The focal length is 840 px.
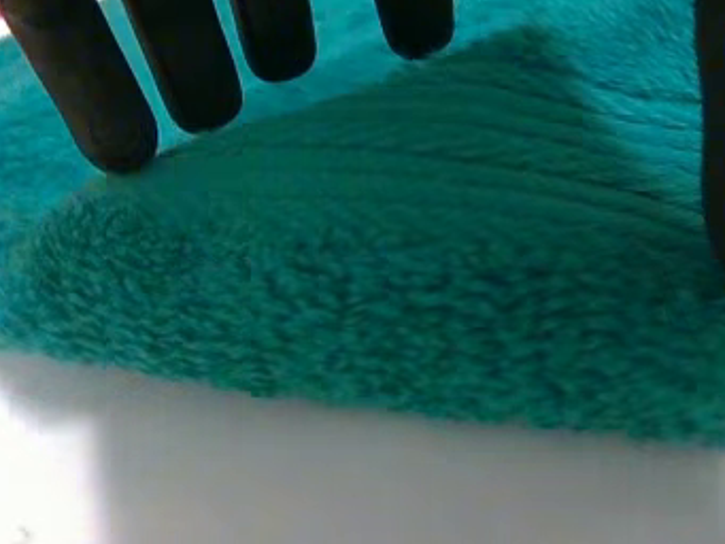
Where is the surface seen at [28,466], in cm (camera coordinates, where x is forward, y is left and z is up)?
(14.8, 5.8, -3.4)

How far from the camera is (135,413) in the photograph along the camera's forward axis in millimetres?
150

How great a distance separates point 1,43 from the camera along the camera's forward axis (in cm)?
35.7

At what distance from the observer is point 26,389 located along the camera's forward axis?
16.5cm

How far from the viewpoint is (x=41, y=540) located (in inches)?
5.26

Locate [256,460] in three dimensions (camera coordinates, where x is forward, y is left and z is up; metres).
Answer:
(0.132, 0.017, -0.029)

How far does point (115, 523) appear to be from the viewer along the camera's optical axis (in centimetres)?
13.1

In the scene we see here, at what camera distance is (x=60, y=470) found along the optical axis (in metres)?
0.144

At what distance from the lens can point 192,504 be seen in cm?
13.0

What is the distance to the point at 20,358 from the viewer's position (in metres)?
0.174

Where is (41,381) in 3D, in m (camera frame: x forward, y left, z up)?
(0.165, 0.063, -0.021)

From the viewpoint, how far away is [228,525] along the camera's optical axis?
0.124 meters
